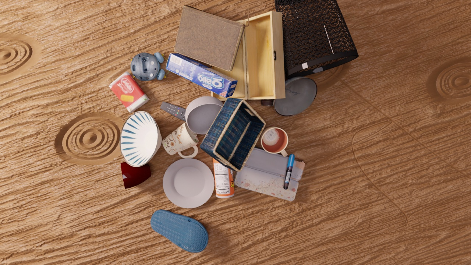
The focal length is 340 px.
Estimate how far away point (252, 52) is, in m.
1.00
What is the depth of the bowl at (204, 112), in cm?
108.1
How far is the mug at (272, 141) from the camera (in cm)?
109.3
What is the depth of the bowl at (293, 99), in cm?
108.4
